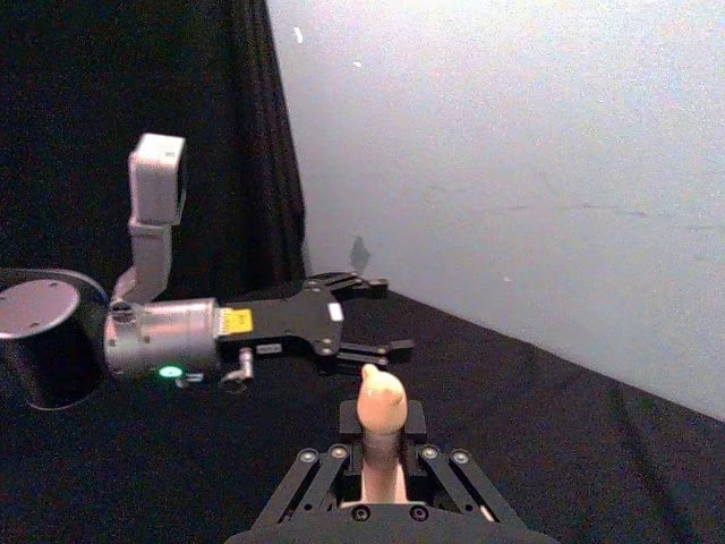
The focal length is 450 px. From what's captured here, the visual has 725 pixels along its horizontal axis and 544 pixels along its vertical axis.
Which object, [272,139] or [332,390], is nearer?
[332,390]

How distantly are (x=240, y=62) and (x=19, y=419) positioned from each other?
720 mm

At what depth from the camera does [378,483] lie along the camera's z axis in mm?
149

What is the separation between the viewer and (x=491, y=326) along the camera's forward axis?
1.990 ft

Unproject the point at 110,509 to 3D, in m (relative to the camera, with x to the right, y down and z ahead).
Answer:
(-0.199, 0.190, 0.353)

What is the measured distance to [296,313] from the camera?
0.358 m

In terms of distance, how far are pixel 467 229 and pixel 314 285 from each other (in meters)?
0.289

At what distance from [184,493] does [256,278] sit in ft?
2.172

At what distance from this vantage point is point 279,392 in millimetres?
501

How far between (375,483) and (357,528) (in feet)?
0.200

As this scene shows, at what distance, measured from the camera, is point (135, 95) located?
0.800m

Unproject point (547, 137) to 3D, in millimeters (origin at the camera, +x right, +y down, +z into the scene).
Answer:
(200, -143, 472)

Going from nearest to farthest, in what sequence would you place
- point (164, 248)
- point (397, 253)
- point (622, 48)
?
point (164, 248) < point (622, 48) < point (397, 253)

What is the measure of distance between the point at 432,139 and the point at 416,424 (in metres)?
0.529

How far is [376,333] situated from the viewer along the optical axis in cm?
62.5

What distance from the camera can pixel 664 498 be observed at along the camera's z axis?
0.319 meters

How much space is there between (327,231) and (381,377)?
2.603ft

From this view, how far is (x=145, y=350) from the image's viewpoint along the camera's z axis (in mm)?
315

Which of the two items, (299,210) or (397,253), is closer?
(397,253)

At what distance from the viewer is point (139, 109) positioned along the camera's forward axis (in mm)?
808

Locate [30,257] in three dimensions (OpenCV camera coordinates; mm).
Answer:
(-566, -25, 759)

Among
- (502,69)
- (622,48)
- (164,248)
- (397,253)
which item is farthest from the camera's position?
(397,253)

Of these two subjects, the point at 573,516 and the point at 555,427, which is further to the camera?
the point at 555,427
